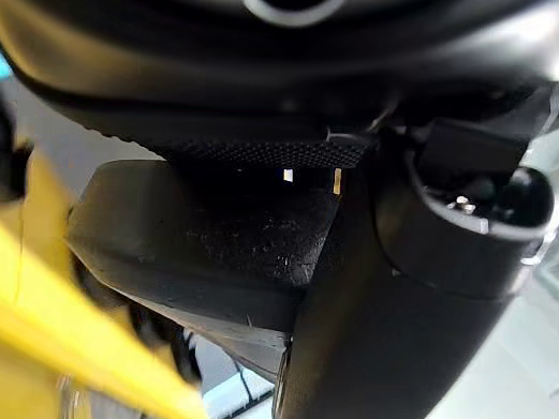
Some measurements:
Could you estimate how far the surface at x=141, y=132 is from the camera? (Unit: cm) Approximately 6.2 centimeters.
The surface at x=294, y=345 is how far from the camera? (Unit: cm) Somewhere near 7.6 centimeters.
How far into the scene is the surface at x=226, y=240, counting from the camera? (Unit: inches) About 3.1 inches.
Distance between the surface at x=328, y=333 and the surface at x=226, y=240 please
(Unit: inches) Best guess: 1.3 inches.
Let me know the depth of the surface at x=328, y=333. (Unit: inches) Its depth is about 2.6 inches.
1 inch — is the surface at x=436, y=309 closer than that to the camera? no
